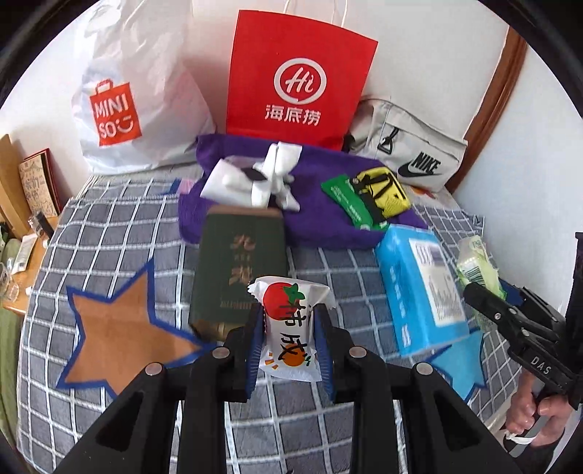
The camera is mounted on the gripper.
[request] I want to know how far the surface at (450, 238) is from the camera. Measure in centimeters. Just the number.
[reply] 38.8
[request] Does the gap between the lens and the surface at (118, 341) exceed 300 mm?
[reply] nope
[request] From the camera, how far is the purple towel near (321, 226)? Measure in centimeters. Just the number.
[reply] 26.1
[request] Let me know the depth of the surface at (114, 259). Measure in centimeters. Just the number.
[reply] 21.3
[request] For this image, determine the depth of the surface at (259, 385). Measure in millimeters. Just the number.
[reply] 177
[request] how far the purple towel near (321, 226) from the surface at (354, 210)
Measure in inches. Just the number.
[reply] 3.9
